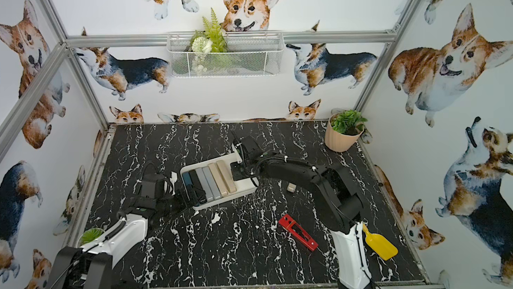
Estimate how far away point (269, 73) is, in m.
0.930
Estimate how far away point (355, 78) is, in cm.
112.0
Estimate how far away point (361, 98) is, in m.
1.170
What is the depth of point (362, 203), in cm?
58.4
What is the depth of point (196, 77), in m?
0.931
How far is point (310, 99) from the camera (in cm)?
119.7
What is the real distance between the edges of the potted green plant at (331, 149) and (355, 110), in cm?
18.5
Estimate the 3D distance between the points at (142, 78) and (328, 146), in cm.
84.2
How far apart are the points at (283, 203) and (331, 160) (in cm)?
30.5
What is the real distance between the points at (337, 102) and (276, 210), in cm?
60.8
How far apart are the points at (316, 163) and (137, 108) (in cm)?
83.2
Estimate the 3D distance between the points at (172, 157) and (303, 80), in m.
0.652
